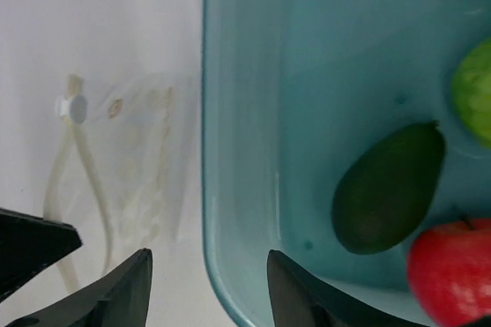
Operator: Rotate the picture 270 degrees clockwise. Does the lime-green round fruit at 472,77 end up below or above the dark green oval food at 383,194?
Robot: Above
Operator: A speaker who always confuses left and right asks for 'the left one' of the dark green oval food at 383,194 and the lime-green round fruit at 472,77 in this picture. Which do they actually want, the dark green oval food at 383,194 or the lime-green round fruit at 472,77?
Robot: The lime-green round fruit
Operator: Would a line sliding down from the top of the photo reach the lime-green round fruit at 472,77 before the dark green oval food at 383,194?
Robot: Yes
